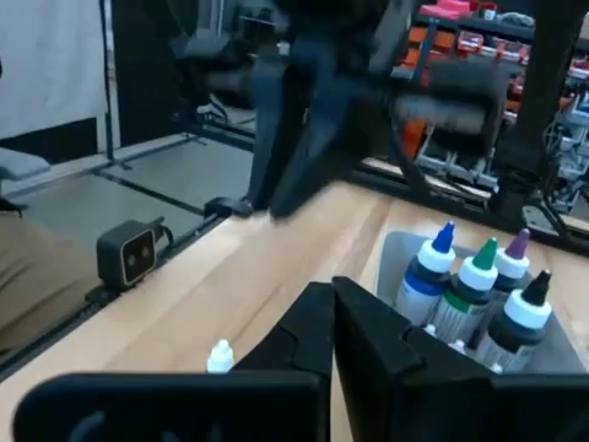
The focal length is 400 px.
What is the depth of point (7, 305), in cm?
61.0
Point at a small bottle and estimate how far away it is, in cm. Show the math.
Pixel: (426, 280)
Opposite edges: (411, 262), (448, 281)
Span in pixels = √((448 − 411)² + (281 − 262)²) = 42 px
Actual span ≈ 3.3 cm
Distance from the camera = focal length × actual span / span in pixels = 400 × 3.3 / 42 = 31.4 cm
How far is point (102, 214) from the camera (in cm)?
194.9
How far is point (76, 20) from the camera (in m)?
2.033
